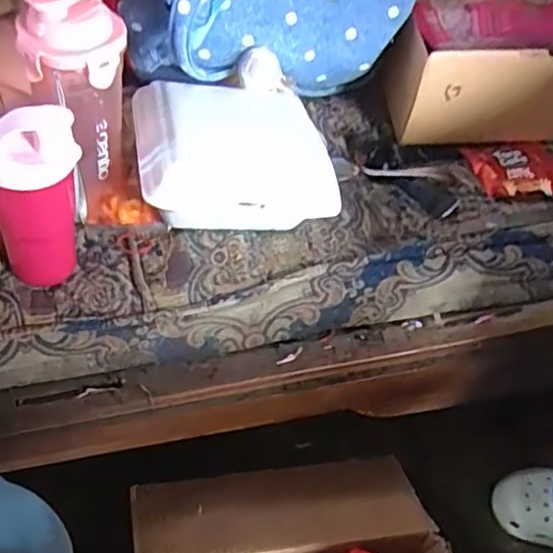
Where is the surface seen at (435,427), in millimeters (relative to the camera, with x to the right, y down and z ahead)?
(221, 218, 874)

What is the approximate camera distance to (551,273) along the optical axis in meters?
0.67

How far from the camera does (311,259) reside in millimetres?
601

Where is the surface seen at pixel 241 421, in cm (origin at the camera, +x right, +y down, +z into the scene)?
(-3.7, 15.2, 61.3)

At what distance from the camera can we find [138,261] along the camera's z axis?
57.4 centimetres

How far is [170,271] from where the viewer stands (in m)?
0.57

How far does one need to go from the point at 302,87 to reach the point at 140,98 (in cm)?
20.7

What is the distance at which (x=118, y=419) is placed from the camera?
552 millimetres

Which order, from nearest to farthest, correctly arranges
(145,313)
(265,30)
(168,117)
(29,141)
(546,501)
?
(29,141), (145,313), (168,117), (265,30), (546,501)

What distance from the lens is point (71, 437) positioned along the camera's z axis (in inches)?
21.43

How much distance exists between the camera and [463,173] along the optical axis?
733 millimetres

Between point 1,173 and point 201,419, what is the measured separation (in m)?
0.29

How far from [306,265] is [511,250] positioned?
203 mm

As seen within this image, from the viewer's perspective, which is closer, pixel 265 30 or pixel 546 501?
pixel 265 30

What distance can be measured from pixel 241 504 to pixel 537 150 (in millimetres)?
514

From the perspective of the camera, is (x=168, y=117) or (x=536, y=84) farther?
(x=536, y=84)

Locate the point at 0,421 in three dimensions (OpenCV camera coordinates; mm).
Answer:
(-251, 131, 507)

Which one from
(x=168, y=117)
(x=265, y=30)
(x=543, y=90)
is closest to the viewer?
(x=168, y=117)

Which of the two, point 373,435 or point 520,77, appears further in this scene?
point 373,435

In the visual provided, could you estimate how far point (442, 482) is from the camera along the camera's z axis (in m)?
0.86

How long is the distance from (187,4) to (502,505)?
69.4 cm

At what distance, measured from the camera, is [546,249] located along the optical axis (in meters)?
0.65

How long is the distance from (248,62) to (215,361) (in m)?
0.32
